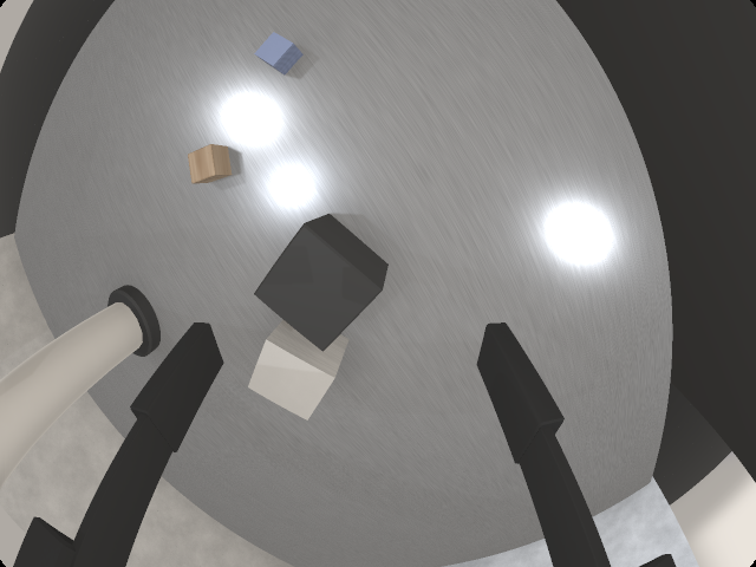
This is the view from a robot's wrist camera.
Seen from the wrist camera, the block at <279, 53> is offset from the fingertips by fifty-seven millimetres left.
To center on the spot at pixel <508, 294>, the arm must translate right.
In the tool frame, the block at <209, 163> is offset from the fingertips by one hundred fifteen millimetres left, sixty-two millimetres up and one hundred thirty-three millimetres forward.
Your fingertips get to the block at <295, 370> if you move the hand forty-seven millimetres left, eighty-three millimetres down and seventy-seven millimetres forward.
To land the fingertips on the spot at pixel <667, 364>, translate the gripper three hundred eighty-one millimetres right, one hundred thirty-two millimetres down and seventy-nine millimetres forward.
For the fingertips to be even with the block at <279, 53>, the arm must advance one hundred thirty-nine millimetres.
